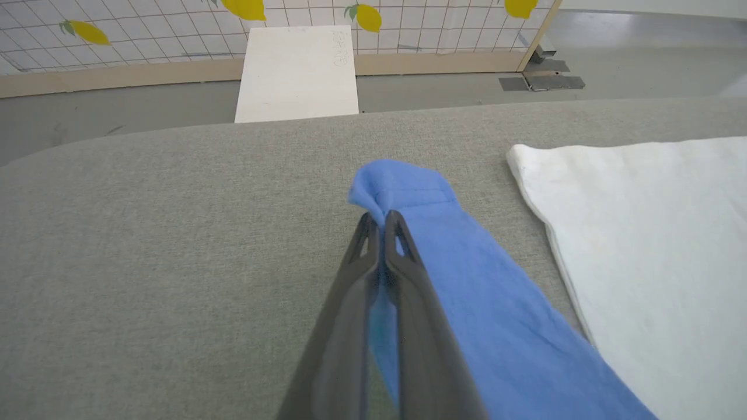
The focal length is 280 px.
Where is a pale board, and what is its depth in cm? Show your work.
Pixel: (297, 73)
Edges: (241, 75), (355, 69)
Span in the image = √((355 − 241)² + (75 − 69)²) = 114 px
True span ≈ 22.6 cm
Distance from the camera = focal length × true span ÷ span in the image = 280 × 22.6 ÷ 114 = 55.5 cm
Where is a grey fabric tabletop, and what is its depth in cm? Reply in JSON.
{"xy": [146, 244], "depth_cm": 17.7}
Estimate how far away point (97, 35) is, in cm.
58.6
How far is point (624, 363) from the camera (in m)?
0.148
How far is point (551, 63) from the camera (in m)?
0.822
